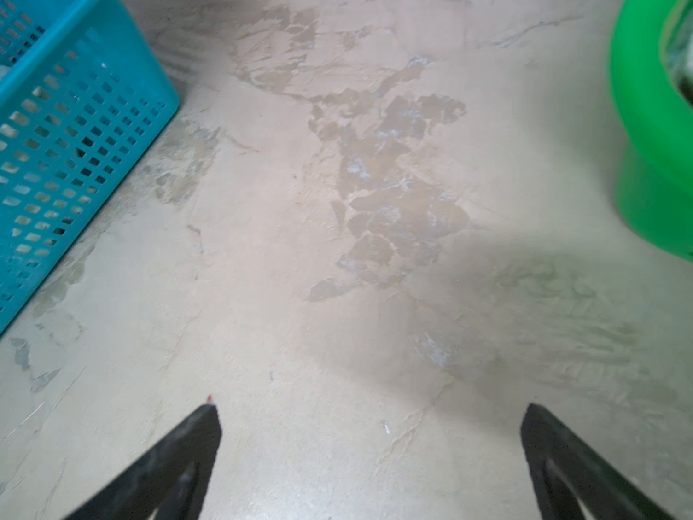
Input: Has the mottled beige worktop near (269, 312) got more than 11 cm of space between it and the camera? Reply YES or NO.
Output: YES
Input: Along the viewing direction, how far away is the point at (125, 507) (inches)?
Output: 2.6
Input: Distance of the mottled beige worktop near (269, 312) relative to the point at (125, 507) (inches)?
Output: 6.2
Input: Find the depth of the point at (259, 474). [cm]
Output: 19.2
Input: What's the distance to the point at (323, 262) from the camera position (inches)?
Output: 8.7
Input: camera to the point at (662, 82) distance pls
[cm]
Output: 8.8
